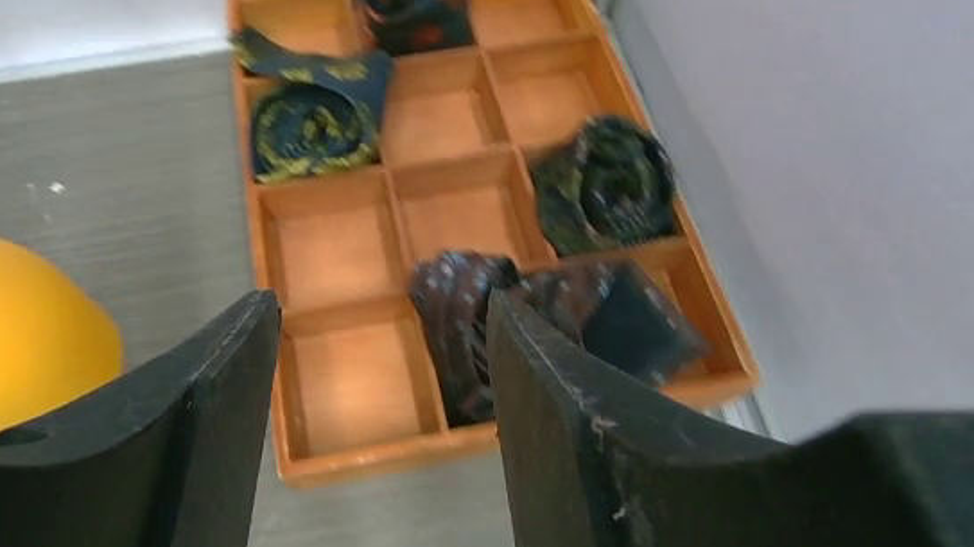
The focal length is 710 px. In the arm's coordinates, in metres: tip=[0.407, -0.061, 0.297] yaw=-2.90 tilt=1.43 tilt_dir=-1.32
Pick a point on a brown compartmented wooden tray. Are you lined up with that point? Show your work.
Brown compartmented wooden tray: at (338, 241)
Spot straight below the gripper: (394, 521)
Offset right in the picture: about -0.037 m
Offset up in the picture: about 0.171 m
Picture right, in the arm's axes = (cos(yaw), sin(yaw)) = (cos(-2.90), sin(-2.90)) = (-0.971, -0.239)
Picture up, in the arm's axes = (-sin(yaw), cos(yaw)) = (0.239, -0.971)
Move = offset right * picture right + offset up * picture up = -0.037 * (-0.971, -0.239) + 0.171 * (0.239, -0.971) = (0.077, -0.157) m
Target = tip + move = (0.407, -0.061) + (0.077, -0.157) = (0.484, -0.218) m
Length of the move = sqrt(0.077^2 + (-0.157)^2) = 0.175 m
Lined up (within 0.02 m)? 0.175 >= 0.02, so no
